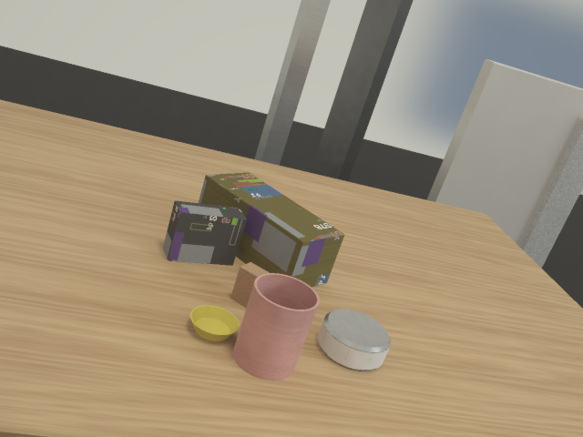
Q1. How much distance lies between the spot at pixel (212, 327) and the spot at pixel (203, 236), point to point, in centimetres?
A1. 15.7cm

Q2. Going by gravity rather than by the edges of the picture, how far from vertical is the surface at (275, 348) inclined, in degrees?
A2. 1 deg

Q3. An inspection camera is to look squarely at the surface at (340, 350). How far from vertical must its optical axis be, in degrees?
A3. 90 deg

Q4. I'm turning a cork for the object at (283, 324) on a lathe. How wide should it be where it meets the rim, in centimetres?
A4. 6.7cm

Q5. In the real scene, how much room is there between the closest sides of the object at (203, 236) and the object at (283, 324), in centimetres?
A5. 14.1cm

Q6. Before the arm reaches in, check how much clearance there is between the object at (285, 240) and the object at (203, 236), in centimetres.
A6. 0.9cm

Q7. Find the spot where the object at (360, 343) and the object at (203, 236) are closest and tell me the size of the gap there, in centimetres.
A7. 16.7cm

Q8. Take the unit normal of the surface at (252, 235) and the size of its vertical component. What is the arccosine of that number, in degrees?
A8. 90 deg

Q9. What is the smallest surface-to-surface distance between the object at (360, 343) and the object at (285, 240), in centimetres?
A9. 8.3cm

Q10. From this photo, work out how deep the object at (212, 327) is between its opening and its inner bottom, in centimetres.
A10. 1.2cm

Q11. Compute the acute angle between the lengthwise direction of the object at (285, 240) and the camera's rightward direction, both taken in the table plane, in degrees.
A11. 44 deg

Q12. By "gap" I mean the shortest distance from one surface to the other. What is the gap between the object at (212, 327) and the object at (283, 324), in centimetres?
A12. 0.6cm

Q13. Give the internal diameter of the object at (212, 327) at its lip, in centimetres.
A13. 5.4cm

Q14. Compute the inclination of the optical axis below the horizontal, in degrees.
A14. 22 deg

